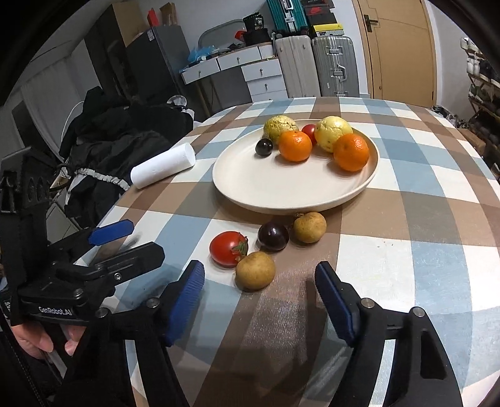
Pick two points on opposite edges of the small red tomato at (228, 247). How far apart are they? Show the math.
True size ≈ 3.1 cm
Edges: (215, 261), (241, 234)
Apparent size = √((241 − 215)² + (261 − 234)²) = 37 px
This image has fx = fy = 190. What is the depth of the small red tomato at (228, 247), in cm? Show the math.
Depth = focal length × true size ÷ apparent size = 190 × 3.1 ÷ 37 = 15.9 cm
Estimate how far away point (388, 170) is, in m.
0.19
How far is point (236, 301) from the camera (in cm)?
14.0
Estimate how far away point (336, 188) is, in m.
0.19
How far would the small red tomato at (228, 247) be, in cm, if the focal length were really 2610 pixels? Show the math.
Depth = focal length × true size ÷ apparent size = 2610 × 3.1 ÷ 37 = 218.7 cm
